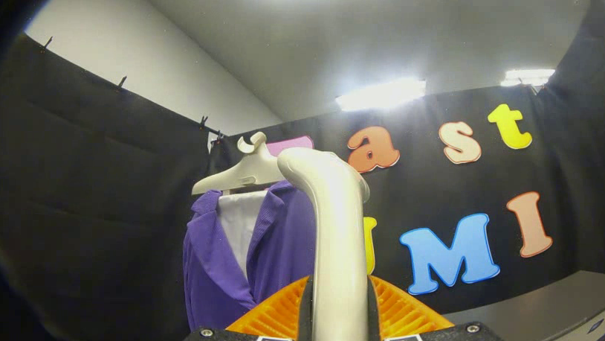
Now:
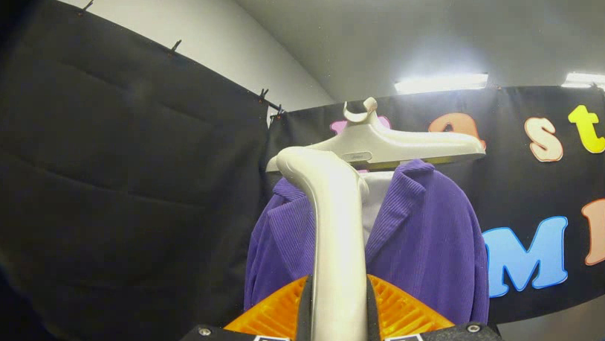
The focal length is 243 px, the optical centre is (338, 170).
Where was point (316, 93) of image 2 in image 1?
[258, 112]
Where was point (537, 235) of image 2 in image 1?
[458, 233]
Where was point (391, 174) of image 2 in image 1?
[265, 192]
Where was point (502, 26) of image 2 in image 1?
[435, 34]
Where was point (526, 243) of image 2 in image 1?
[448, 241]
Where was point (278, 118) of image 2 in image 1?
[217, 143]
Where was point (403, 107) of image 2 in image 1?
[326, 125]
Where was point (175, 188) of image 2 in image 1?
[131, 212]
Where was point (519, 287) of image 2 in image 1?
[449, 283]
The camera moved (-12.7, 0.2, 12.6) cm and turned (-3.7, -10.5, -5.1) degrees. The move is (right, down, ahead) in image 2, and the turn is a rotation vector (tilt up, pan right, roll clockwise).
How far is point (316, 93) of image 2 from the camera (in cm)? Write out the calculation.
Same point in image 1: (258, 112)
Lens distortion: too large to triangulate
Depth ≈ 317.1 cm
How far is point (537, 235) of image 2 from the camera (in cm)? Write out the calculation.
Same point in image 1: (458, 233)
Lens distortion: too large to triangulate
Depth ≈ 62.2 cm
